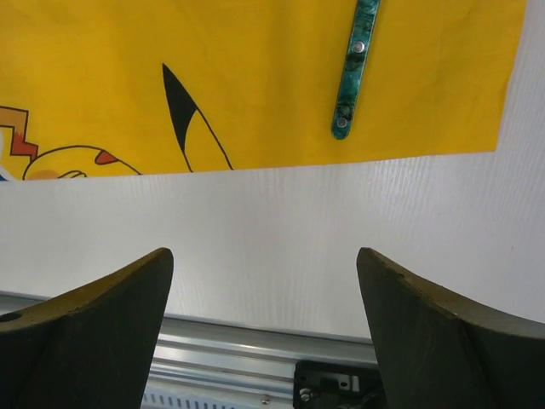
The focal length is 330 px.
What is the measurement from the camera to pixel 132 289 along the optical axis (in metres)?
0.104

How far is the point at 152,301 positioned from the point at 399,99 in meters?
0.187

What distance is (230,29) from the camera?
21.0 centimetres

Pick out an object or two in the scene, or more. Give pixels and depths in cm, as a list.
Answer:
- teal utensil handle (353, 68): 20.3 cm

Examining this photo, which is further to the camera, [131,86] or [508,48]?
[131,86]

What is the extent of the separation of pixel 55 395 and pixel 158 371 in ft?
1.167

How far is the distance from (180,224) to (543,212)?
27.5 centimetres

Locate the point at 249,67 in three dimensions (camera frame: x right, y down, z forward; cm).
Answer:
(-1.5, -9.2, 21.8)

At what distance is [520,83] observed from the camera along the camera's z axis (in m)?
0.198

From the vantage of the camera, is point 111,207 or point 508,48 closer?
point 508,48

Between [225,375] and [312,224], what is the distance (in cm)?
21.4

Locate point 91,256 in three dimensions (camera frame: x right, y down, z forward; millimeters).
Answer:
(-174, 48, 319)

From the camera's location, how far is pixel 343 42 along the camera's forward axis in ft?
0.667

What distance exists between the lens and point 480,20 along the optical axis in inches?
7.34

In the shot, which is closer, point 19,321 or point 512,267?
point 19,321

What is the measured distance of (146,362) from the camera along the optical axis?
4.60 inches

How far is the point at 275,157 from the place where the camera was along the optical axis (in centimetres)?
24.4

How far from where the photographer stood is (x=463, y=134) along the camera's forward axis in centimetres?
21.6
